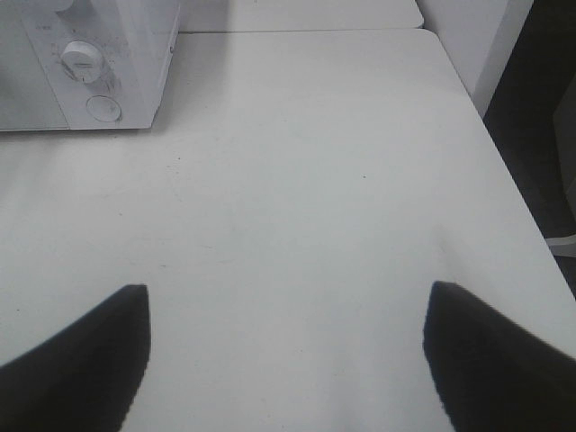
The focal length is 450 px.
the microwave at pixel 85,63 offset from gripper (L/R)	18.8 centimeters to the left
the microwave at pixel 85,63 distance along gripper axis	35.6 centimeters
